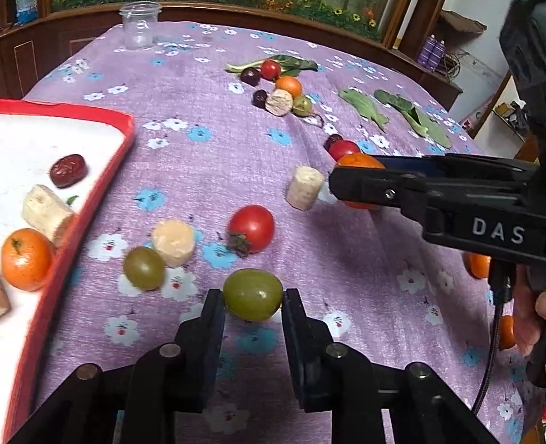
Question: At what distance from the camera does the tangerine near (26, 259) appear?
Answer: ~10.1 cm

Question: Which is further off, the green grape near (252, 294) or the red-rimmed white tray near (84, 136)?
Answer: the red-rimmed white tray

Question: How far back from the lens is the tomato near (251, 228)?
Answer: ~17.0 cm

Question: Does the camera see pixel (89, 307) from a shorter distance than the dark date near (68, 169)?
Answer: yep

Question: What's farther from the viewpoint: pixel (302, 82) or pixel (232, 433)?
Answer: pixel (302, 82)

